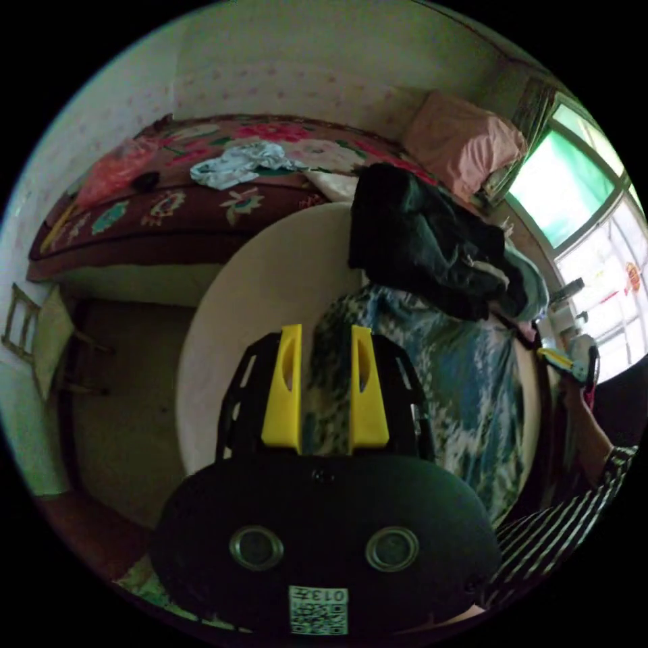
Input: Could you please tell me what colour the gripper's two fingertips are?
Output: Yellow
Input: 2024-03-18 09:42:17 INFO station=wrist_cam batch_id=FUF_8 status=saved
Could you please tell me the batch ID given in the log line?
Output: FUF_8
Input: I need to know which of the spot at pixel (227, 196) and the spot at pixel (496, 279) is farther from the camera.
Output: spot at pixel (227, 196)
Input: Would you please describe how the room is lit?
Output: The room is rather dim, with bright daylight coming through the window on the right.
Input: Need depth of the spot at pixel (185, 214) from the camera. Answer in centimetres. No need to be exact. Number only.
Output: 41
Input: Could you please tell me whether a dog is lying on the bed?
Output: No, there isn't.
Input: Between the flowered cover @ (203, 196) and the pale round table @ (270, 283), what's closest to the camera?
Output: pale round table
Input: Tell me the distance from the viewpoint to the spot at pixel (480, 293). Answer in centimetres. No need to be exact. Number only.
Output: 33
